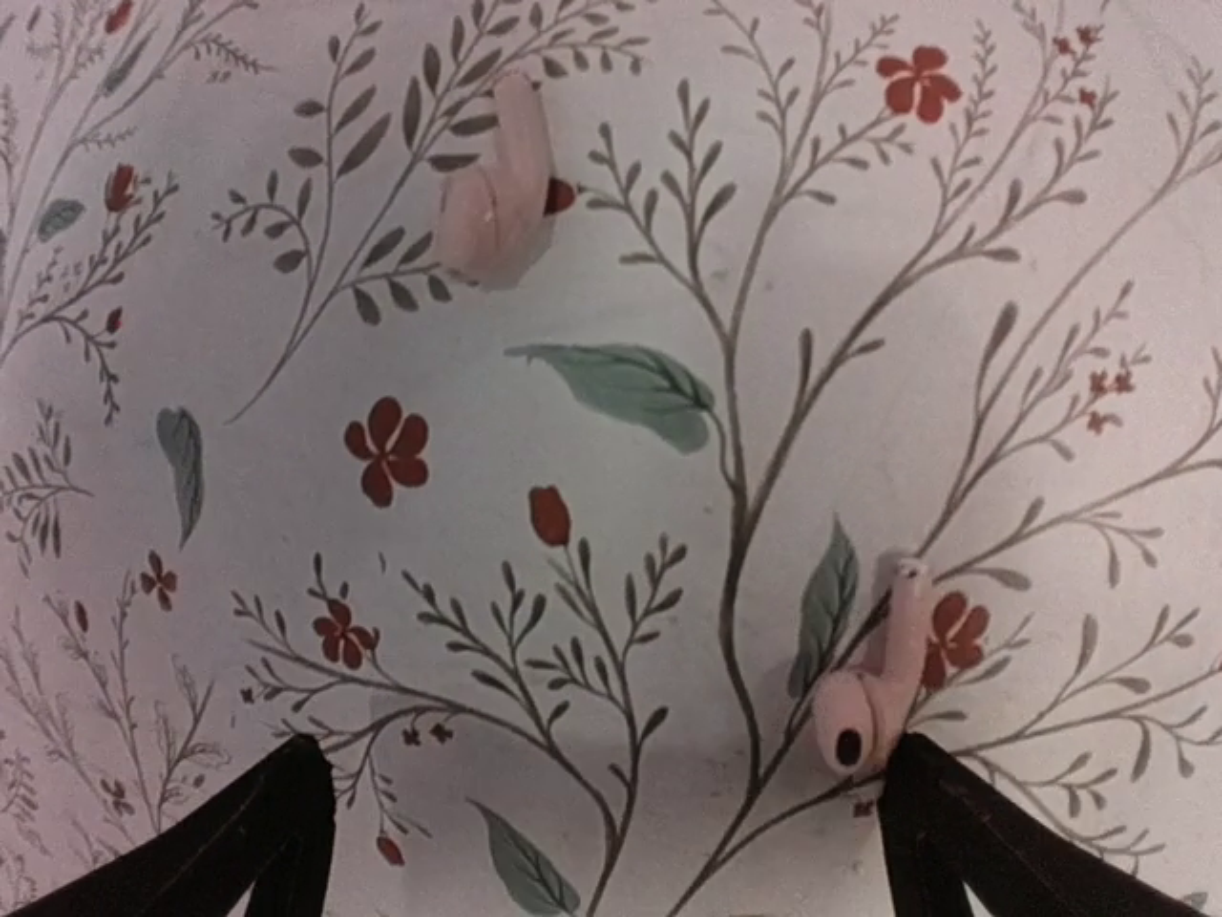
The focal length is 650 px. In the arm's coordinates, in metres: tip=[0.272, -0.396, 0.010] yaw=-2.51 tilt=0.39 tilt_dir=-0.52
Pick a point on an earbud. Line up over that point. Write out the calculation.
Earbud: pixel (860, 707)
Spot straight below the gripper: (615, 752)
Error right in the image: about 0.039 m
Error up in the image: about 0.012 m
Image right, in the arm's axes = (cos(yaw), sin(yaw)) = (cos(-2.51), sin(-2.51)) = (-0.807, -0.590)
Image up, in the arm's axes = (-sin(yaw), cos(yaw)) = (0.590, -0.807)
Move = error right * image right + error up * image up = 0.039 * (-0.807, -0.590) + 0.012 * (0.590, -0.807) = (-0.024, -0.033) m
Goal = tip + move = (0.272, -0.396) + (-0.024, -0.033) = (0.248, -0.429) m
Distance to move = sqrt((-0.024)^2 + (-0.033)^2) = 0.041 m
Lined up to begin with (within 0.02 m)? 0.041 >= 0.02, so no
